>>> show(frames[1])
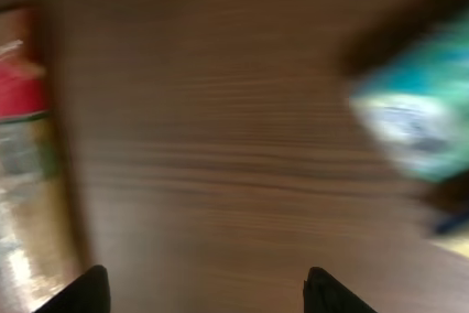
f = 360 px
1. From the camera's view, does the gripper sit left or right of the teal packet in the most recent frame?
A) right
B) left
B
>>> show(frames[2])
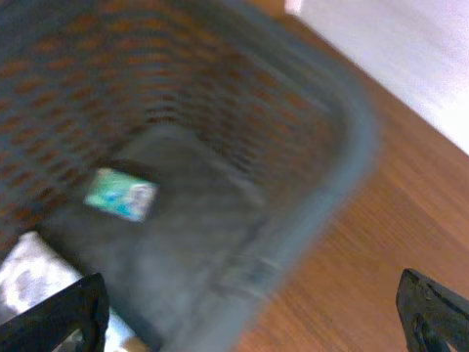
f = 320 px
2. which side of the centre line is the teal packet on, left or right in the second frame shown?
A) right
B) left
B
